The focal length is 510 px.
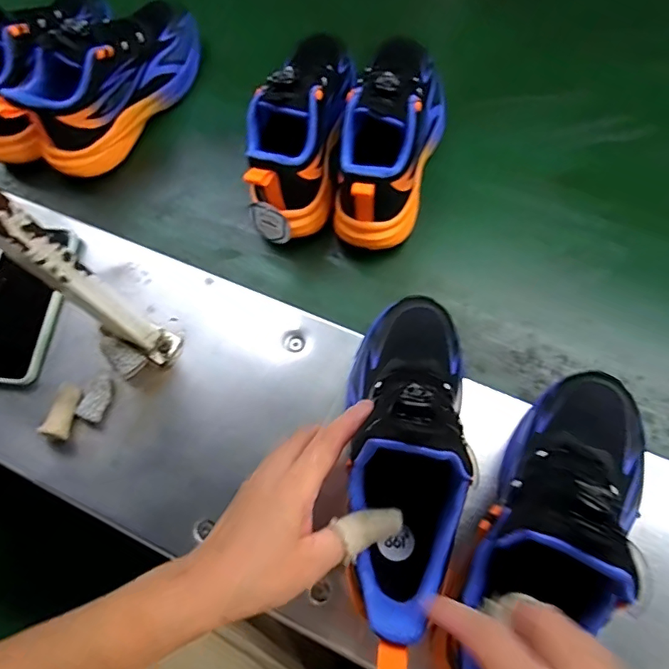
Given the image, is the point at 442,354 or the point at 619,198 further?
the point at 619,198

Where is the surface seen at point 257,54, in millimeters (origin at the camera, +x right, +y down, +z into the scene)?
(-94, -346, 627)

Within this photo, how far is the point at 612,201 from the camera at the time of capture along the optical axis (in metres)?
0.517

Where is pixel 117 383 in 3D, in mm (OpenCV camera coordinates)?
(-198, 45, 464)

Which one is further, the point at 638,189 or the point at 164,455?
the point at 638,189

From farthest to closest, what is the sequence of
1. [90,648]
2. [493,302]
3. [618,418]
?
[493,302], [618,418], [90,648]

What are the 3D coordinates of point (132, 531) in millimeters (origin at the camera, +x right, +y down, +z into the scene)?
(-167, 162, 419)

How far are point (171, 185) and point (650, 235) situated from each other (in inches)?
19.97

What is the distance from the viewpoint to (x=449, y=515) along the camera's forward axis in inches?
12.33

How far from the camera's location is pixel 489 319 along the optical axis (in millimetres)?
482

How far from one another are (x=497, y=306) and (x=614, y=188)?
186mm

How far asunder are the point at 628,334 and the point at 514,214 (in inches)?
6.28

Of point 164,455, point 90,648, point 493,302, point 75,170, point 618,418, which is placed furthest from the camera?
point 75,170

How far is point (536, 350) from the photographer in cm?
46.9

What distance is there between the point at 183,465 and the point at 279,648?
177mm

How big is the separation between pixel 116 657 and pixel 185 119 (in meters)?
0.560

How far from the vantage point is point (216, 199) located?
56.8 centimetres

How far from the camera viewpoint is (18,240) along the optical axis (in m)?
0.294

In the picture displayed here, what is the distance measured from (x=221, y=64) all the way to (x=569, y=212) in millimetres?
449

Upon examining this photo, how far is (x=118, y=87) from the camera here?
1.784ft

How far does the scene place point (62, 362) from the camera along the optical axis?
48.5 cm

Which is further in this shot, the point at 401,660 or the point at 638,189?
the point at 638,189

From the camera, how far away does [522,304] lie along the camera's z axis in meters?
0.486
